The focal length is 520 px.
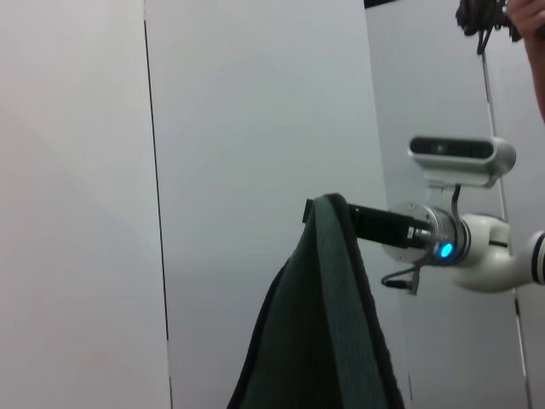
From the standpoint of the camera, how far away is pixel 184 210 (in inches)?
31.35

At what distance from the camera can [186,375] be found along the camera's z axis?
78.3 cm

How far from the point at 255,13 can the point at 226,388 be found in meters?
0.572

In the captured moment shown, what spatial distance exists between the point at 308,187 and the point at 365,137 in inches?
4.45

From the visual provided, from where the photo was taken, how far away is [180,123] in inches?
31.64

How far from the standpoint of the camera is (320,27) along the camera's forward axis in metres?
0.782

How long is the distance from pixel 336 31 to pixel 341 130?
5.86 inches

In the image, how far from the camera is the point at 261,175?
2.591 ft

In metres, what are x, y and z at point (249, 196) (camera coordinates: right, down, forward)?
(-0.026, -0.016, 0.791)

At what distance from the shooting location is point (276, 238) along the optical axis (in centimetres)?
78.6

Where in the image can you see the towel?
(328, 332)

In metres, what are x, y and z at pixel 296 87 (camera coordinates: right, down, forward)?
(0.045, -0.181, 0.786)

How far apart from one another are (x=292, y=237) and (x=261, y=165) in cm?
11.9

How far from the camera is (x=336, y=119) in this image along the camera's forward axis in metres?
0.780

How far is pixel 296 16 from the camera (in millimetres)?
787
